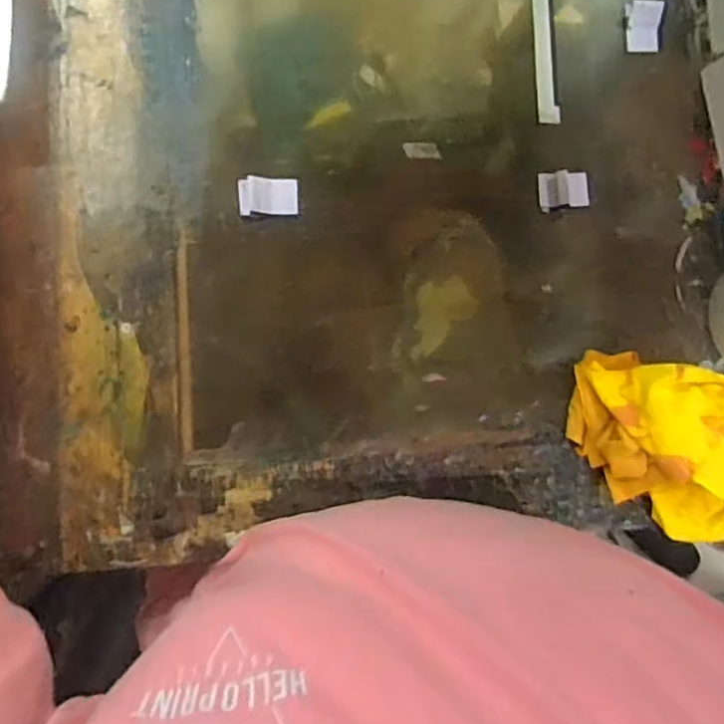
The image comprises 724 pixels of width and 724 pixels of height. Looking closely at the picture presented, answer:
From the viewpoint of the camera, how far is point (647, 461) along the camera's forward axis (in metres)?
0.493

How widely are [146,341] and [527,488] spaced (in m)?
0.308

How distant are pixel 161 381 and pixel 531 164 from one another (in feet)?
1.322

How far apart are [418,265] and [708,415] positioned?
30.2 cm

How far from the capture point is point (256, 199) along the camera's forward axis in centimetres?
47.5

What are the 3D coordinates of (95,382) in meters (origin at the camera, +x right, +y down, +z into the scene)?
(-0.192, 0.013, 0.473)

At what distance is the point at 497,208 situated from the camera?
0.671 m

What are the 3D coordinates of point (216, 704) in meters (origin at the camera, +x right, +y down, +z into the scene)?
(-0.057, 0.133, 0.266)

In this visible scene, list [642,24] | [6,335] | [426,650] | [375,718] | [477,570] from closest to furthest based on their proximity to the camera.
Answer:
[375,718] < [426,650] < [477,570] < [6,335] < [642,24]

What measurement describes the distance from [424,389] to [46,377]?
31.9 cm

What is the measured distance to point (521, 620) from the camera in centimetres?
30.8

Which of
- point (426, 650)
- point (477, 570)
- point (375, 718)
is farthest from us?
point (477, 570)

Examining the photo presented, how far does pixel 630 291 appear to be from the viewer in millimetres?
574

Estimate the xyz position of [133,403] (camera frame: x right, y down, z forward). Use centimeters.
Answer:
(-16.5, 2.9, 47.7)

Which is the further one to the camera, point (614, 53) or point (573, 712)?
point (614, 53)

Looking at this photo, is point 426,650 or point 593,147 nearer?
point 426,650

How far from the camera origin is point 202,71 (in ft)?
1.557

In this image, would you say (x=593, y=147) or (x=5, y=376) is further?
(x=593, y=147)

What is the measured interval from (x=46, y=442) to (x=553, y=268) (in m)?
0.470

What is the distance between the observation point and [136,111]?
47.0 cm

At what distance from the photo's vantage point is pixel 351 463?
0.503 m

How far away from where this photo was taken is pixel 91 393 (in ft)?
1.552

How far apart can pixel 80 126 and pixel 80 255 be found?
0.308 feet
